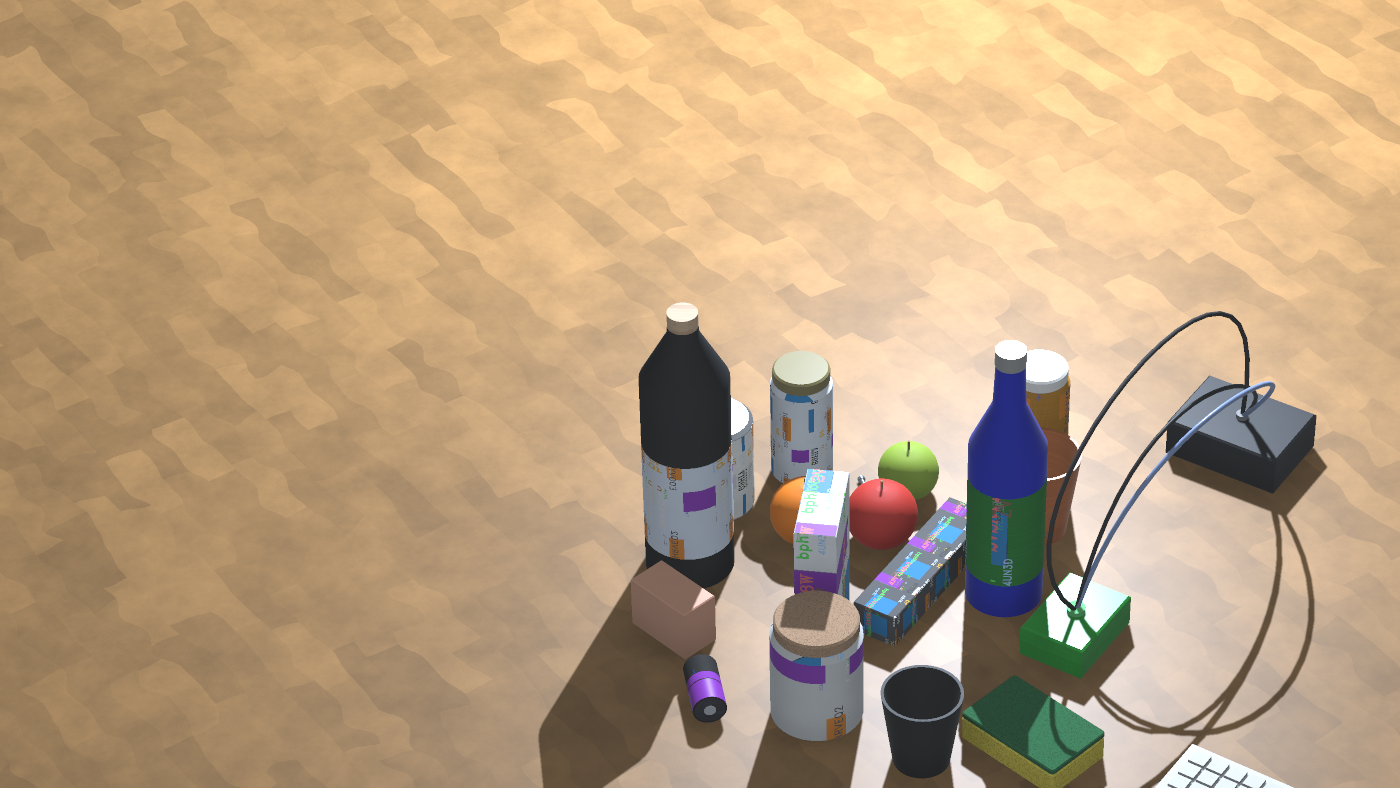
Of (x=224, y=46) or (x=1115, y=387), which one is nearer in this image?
(x=1115, y=387)

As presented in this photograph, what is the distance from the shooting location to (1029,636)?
3.98m

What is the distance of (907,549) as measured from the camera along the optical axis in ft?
13.34

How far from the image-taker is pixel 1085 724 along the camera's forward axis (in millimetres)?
3873

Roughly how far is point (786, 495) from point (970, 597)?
20.9 centimetres

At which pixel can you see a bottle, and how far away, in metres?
[687,453], 3.974 metres

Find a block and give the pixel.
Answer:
[673,609]

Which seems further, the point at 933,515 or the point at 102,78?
the point at 102,78

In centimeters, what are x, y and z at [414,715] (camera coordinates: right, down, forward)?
(-27.2, 30.6, 395.1)

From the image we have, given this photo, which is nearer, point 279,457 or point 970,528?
point 970,528

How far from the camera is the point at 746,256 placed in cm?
450.9

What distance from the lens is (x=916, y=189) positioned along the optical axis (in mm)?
4598

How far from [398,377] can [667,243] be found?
0.36 meters

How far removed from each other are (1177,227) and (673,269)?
1.815 ft

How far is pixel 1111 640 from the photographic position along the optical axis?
400.3 centimetres

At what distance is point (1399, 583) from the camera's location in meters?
4.07

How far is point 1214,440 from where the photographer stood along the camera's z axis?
164.59 inches

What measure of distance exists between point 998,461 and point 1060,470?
219 millimetres

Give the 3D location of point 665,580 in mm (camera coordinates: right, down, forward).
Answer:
(-33, 180, 4007)
